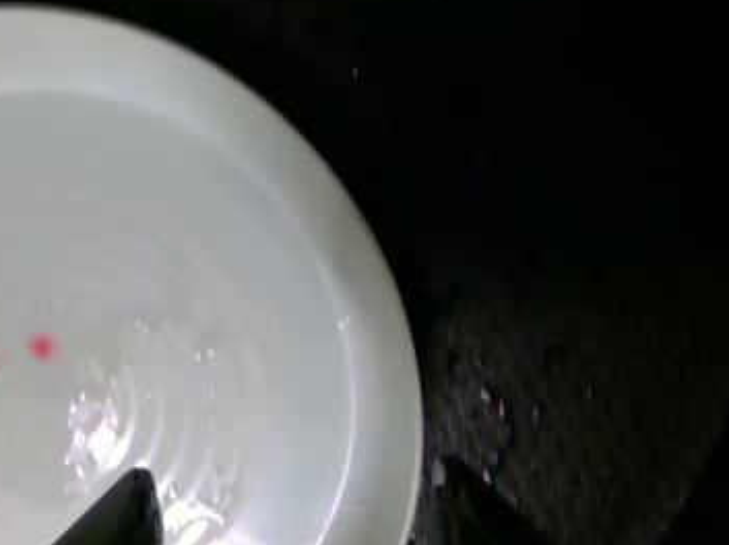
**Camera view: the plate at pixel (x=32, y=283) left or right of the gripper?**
left

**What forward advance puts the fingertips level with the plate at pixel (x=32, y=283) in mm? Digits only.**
75

